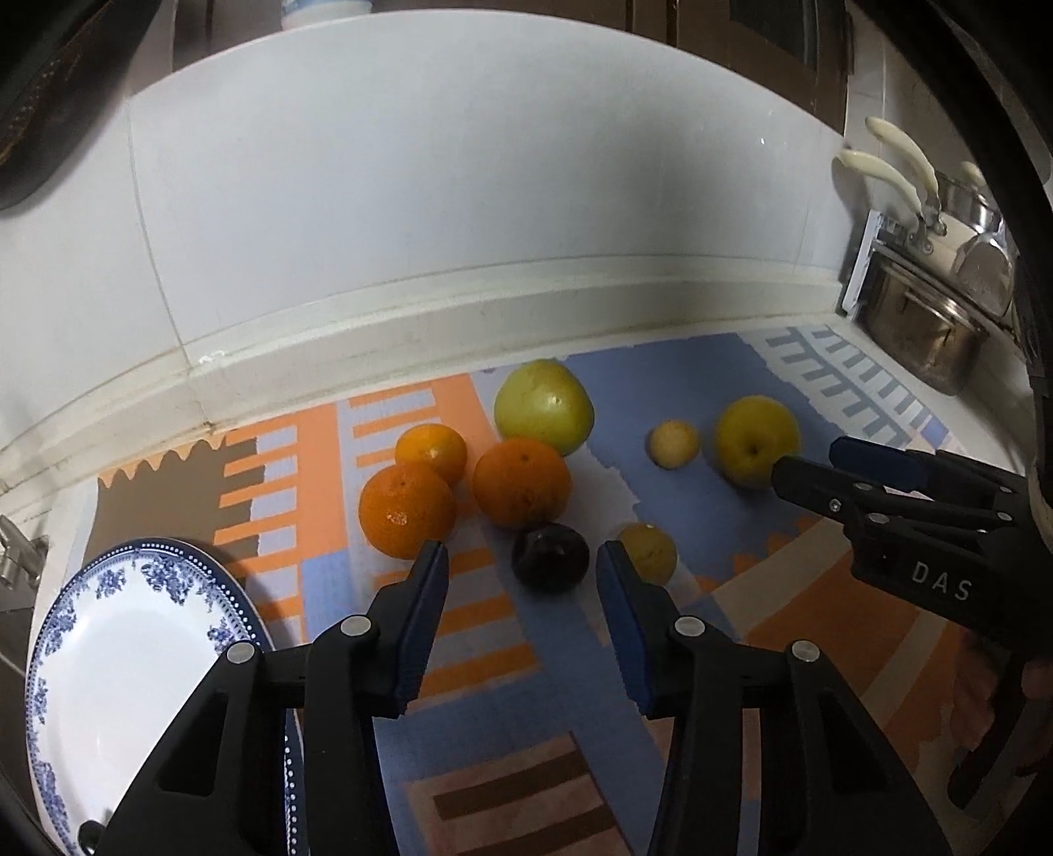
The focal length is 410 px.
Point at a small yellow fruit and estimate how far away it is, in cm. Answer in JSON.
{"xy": [670, 441], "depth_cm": 19.3}
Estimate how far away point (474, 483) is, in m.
0.165
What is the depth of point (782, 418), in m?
0.170
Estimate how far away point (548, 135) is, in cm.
20.3
